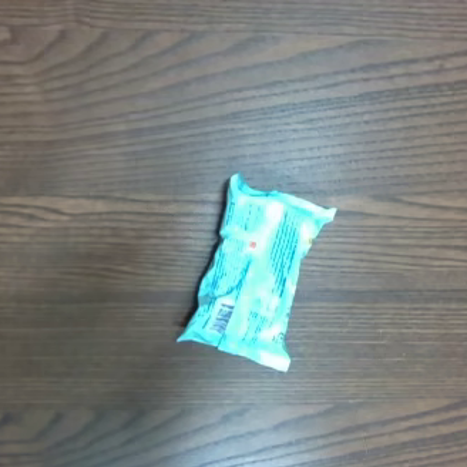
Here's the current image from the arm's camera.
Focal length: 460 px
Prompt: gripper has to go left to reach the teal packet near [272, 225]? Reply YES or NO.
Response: NO

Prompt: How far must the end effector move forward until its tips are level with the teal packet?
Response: 9.2 inches

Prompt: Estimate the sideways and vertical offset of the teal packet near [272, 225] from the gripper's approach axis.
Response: right 1.3 inches; down 2.0 inches

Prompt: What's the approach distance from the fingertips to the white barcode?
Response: 8.2 inches

